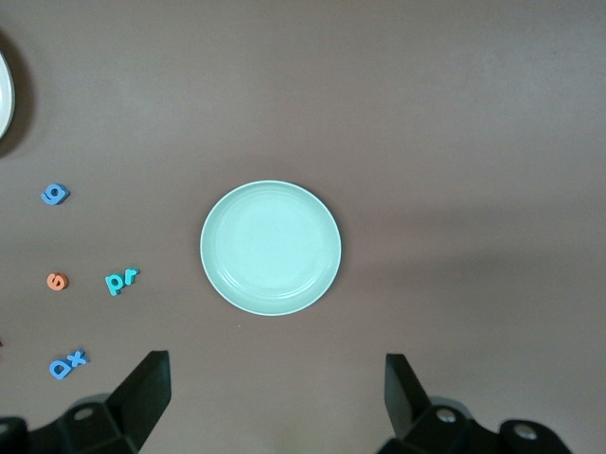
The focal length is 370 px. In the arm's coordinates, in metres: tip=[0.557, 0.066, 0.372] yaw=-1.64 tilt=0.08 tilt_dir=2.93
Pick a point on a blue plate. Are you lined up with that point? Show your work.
Blue plate: pixel (270, 240)
Spot straight below the gripper: (298, 219)
Gap right in the image ≈ -0.041 m
Gap up in the image ≈ -0.031 m
Image right, in the arm's axes = (cos(yaw), sin(yaw)) = (cos(-1.64), sin(-1.64)) = (-0.069, -0.998)
Image up, in the arm's axes = (-sin(yaw), cos(yaw)) = (0.998, -0.069)
Move = gap right × image right + gap up × image up = -0.041 × (-0.069, -0.998) + (-0.031) × (0.998, -0.069) = (-0.028, 0.043) m
Target = tip + move = (0.557, 0.066) + (-0.028, 0.043) = (0.529, 0.109) m
Length of the move = √((-0.028)² + 0.043²) = 0.051 m
Lined up (within 0.02 m)? 0.051 ≥ 0.02, so no
